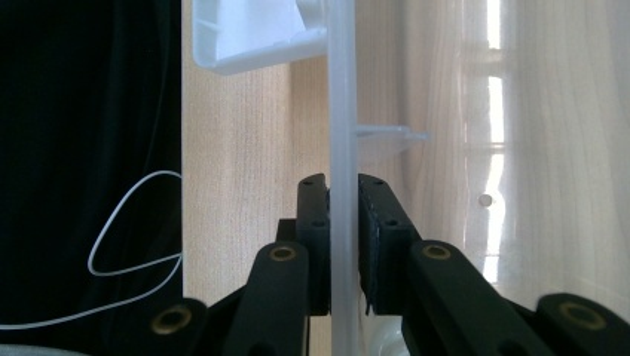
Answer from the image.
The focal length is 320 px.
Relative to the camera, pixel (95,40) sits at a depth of 18.3 cm.
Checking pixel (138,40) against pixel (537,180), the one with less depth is pixel (537,180).
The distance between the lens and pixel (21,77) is 15.6 cm.
